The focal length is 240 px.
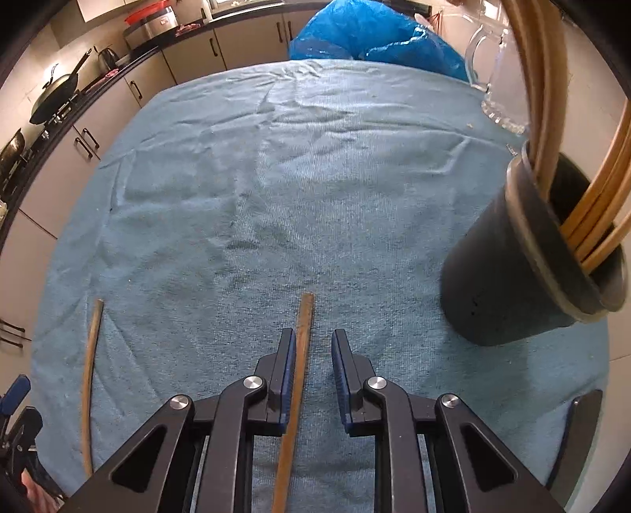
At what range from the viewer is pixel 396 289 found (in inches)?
5.64

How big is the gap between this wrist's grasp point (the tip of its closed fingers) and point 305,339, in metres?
0.006

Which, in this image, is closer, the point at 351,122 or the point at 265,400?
the point at 265,400

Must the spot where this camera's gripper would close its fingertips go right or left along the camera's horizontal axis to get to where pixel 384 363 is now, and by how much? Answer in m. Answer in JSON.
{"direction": "right", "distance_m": 0.041}

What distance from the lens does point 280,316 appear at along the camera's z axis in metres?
0.14

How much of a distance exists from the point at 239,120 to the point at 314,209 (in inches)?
6.40

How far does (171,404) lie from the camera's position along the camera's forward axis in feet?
0.20

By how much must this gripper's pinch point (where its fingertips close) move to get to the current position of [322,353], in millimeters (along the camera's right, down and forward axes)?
(5, 9, 3)

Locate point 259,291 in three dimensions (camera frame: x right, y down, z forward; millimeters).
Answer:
(-32, 11, 149)

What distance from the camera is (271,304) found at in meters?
0.14

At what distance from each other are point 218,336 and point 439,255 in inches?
6.08

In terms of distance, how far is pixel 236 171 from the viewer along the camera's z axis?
191 millimetres

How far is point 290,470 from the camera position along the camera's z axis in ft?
0.34

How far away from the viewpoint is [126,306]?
151mm

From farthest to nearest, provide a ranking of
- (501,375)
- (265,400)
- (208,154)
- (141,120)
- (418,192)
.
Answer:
(141,120) > (208,154) > (418,192) > (501,375) > (265,400)

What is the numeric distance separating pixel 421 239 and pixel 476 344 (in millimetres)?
81

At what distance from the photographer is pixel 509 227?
0.07m

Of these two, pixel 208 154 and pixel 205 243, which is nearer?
pixel 205 243

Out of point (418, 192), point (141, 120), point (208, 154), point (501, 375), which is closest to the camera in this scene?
point (501, 375)

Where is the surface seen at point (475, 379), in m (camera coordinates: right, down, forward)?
(0.103, 0.067, 0.116)

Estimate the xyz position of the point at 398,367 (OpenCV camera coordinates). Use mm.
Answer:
(50, 54, 126)

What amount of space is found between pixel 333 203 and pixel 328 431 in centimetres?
15.0

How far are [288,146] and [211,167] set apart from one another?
7.5 cm

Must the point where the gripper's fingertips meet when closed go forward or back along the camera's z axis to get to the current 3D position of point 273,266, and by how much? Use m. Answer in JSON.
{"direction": "forward", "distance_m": 0.025}

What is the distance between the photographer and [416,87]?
0.24 meters

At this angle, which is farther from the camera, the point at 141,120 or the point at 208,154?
the point at 141,120

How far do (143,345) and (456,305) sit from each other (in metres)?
0.21
